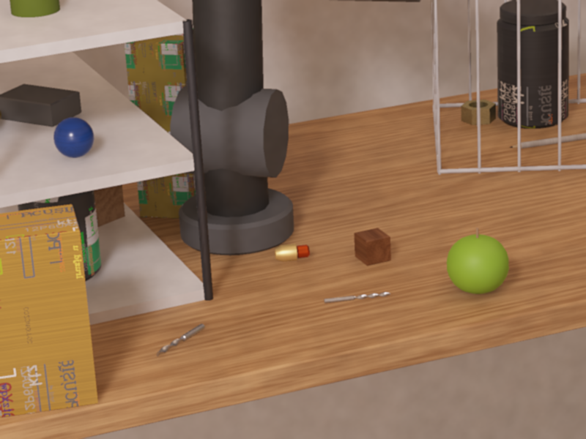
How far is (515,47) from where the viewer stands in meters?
2.16

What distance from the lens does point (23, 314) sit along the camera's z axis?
1.52 m

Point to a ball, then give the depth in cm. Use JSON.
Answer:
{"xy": [73, 137], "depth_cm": 171.0}

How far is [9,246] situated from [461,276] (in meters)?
0.46

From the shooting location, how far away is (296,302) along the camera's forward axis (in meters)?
1.75

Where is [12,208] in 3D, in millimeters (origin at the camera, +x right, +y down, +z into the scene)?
(-318, -12, 2001)

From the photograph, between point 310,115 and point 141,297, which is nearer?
point 141,297

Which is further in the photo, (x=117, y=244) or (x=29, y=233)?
(x=117, y=244)

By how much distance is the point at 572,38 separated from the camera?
2.50m

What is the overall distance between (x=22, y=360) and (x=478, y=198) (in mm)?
647

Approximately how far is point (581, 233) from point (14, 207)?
637 mm

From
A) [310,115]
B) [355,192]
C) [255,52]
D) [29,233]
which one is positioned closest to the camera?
[29,233]

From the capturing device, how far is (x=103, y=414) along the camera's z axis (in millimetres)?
1572

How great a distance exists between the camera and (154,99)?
1.93 meters

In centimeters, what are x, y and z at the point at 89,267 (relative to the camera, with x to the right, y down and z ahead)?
(-20.6, 4.9, 179.0)

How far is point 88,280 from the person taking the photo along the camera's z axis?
179.9cm

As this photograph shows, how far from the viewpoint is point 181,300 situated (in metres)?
1.76

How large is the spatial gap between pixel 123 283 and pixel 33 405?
257 mm
